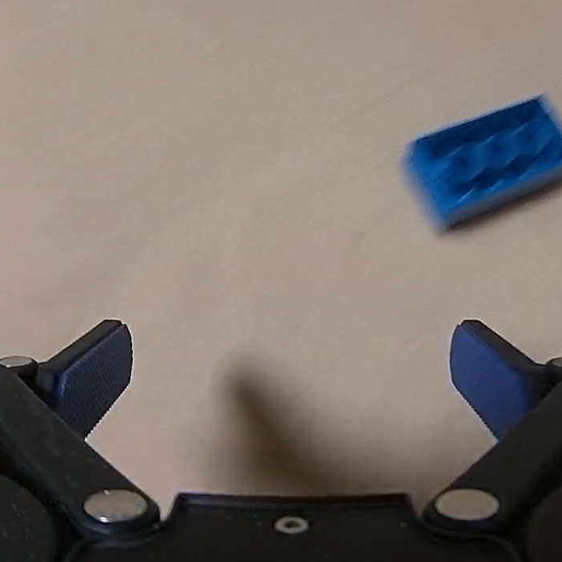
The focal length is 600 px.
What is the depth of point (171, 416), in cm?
19.4
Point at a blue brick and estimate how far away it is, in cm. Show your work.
Position in the image: (492, 160)
Edges: (472, 117), (510, 203)
Apparent span = sqrt((510 - 472)**2 + (203 - 117)**2) = 94 px
True span ~ 3.5 cm
Depth = focal length * true span / apparent span = 600 * 3.5 / 94 = 22.3 cm
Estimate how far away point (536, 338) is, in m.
0.20
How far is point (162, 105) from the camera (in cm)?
24.4
